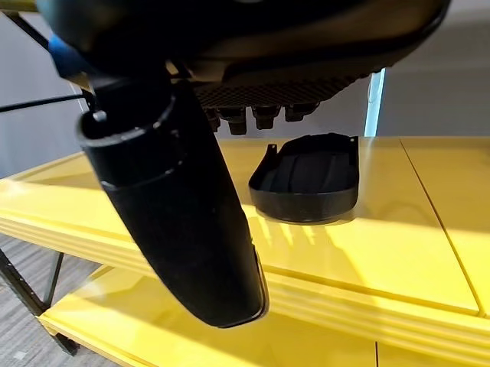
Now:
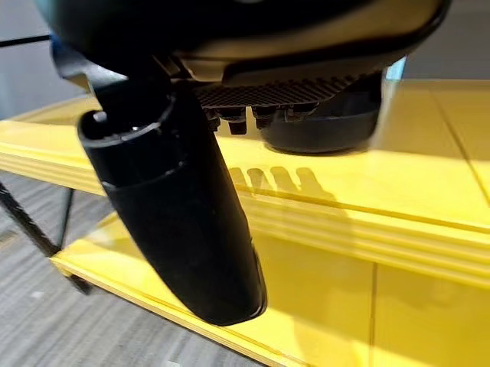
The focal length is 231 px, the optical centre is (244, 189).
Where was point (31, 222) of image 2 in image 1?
[20, 278]
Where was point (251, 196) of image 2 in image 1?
hidden
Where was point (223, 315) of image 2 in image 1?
on the gripper
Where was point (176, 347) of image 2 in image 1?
out of view
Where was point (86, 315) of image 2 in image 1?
out of view
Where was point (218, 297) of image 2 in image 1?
on the gripper
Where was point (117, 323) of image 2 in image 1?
out of view
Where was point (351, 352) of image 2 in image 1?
out of view
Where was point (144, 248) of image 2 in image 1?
on the gripper
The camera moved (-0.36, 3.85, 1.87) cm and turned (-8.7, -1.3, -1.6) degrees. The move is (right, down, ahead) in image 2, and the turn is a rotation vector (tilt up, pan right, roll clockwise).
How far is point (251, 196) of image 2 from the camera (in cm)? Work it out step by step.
Same point in image 1: hidden, so can't triangulate
Depth ~ 18.6 cm
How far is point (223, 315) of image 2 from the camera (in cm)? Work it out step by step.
Same point in image 1: it moves with the camera, so can't triangulate
Depth ~ 8.0 cm
